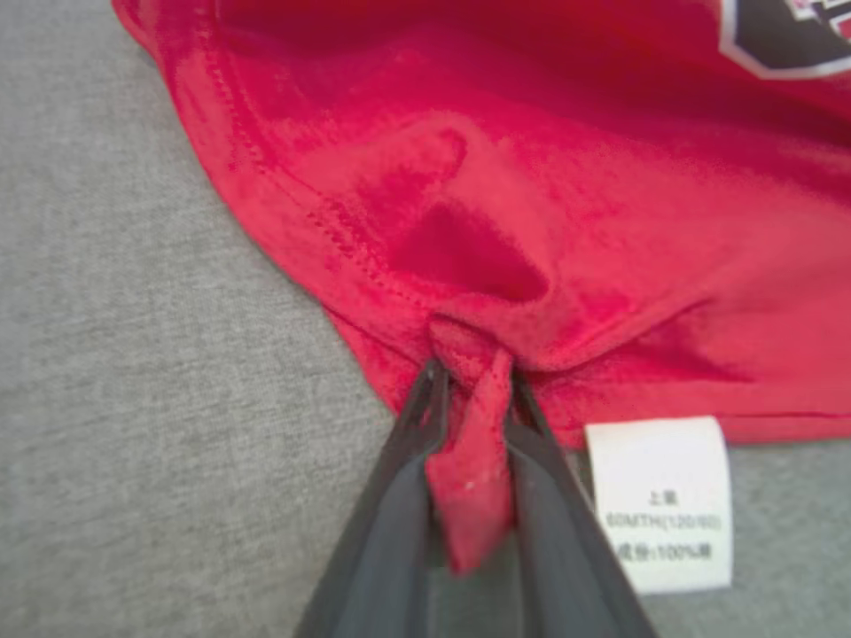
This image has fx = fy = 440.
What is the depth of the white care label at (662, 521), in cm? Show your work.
Real size ≈ 2.9 cm
Endpoints: (655, 420), (668, 592)
Apparent size = √((668 − 655)² + (592 − 420)²) = 172 px
Distance from the camera = focal length × real size / apparent size = 440 × 2.9 / 172 = 7.4 cm
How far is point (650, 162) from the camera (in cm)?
11.7
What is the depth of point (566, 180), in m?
0.11
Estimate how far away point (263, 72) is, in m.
0.11
